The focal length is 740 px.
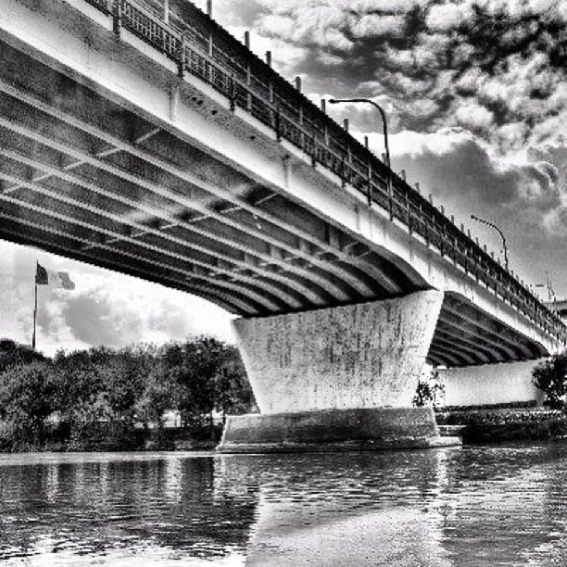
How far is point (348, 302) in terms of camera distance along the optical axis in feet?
124

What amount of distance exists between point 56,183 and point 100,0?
283 inches

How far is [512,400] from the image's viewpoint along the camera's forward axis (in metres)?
73.8

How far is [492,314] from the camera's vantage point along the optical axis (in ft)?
152

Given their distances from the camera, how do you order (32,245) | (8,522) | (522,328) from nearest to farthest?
(8,522) < (32,245) < (522,328)

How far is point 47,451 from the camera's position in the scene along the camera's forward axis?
71188 mm

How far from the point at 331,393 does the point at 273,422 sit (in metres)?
3.52

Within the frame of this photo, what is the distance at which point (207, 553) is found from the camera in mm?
5230

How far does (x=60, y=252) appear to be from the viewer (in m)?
28.3

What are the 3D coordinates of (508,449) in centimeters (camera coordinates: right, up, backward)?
(901, -667, -2962)

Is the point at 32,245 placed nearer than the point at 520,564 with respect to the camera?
No

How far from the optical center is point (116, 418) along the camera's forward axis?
7838 cm

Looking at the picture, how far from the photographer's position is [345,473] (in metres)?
16.3

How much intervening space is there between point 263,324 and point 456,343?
2634 centimetres

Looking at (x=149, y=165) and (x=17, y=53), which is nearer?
(x=17, y=53)

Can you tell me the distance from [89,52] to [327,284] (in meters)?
21.4

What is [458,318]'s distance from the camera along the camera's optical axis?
48.8 m

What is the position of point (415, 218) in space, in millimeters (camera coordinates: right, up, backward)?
(5812, 2875, -32531)

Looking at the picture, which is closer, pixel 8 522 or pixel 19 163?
pixel 8 522

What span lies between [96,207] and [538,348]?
56048mm

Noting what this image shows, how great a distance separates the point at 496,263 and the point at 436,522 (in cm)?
4566

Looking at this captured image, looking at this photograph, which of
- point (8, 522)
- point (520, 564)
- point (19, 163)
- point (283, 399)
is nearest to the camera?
point (520, 564)

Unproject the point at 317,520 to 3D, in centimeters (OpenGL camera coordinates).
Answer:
(33, -233, -728)
